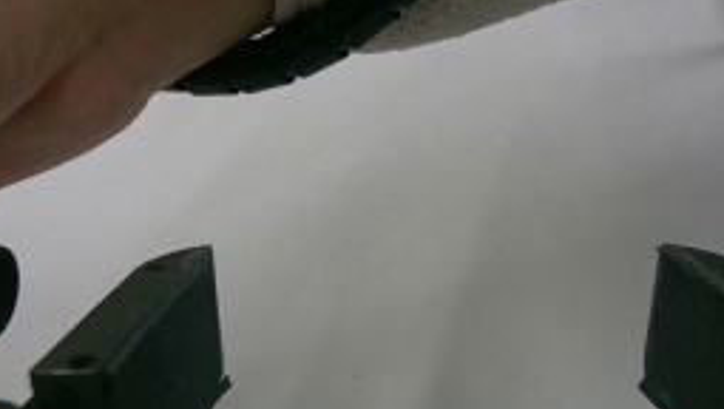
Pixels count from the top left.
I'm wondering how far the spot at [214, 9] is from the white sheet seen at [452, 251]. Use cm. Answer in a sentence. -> The white sheet seen at [452, 251] and the spot at [214, 9] are 16.6 centimeters apart.
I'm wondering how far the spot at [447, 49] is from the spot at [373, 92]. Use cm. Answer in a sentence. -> The spot at [373, 92] and the spot at [447, 49] are 6.7 centimeters apart.
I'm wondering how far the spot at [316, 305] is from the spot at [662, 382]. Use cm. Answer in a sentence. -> The spot at [662, 382] and the spot at [316, 305] are 16.8 centimeters apart.
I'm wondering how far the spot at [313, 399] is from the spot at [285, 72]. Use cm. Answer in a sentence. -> The spot at [285, 72] and the spot at [313, 399] are 12.3 centimeters apart.
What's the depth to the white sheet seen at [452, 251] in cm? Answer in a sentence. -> The white sheet seen at [452, 251] sits 26.3 centimeters from the camera.
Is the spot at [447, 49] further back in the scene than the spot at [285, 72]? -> yes
